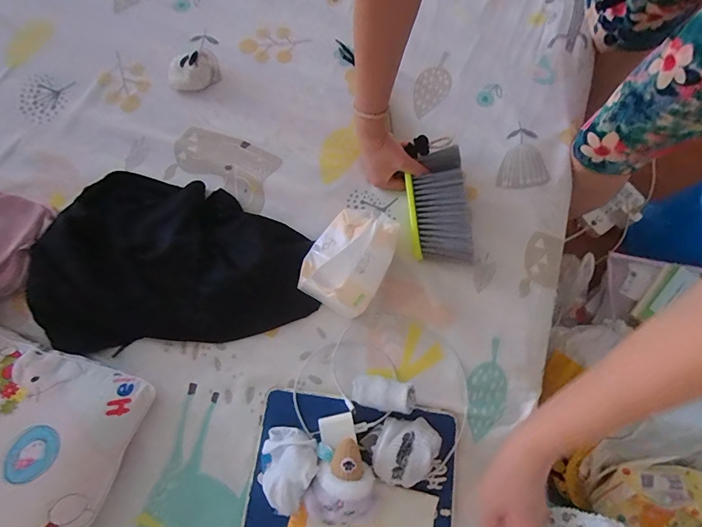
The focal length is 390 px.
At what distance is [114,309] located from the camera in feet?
1.662

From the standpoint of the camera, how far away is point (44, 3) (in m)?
0.684

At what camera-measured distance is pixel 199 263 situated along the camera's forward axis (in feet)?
1.750

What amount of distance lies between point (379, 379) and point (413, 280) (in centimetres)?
16.2

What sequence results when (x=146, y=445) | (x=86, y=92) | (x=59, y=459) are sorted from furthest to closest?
(x=86, y=92)
(x=146, y=445)
(x=59, y=459)

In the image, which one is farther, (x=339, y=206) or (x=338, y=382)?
(x=339, y=206)

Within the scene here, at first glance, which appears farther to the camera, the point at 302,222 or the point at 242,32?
the point at 242,32

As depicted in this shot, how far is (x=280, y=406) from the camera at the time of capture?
501mm

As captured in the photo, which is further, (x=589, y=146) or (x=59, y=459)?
(x=589, y=146)

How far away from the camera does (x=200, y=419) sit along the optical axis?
50.8 centimetres

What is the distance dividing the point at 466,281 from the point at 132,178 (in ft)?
1.746

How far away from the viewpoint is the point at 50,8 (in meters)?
0.684

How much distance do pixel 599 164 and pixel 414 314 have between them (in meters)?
0.366

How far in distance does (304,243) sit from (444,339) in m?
0.240

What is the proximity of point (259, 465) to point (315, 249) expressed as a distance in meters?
0.286

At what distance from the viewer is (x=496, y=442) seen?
51.2cm

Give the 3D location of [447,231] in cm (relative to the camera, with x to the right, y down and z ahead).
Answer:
(14.1, -4.7, 56.2)

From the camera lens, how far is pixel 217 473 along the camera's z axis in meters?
0.487

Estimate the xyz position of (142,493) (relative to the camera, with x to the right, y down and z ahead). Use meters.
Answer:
(-0.252, 0.278, 0.469)

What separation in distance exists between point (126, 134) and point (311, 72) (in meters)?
0.325

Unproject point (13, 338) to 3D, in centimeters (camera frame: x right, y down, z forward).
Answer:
(-43.4, 9.6, 49.9)

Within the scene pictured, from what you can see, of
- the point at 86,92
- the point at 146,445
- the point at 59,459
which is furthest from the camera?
the point at 86,92

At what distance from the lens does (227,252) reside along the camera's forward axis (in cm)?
53.4
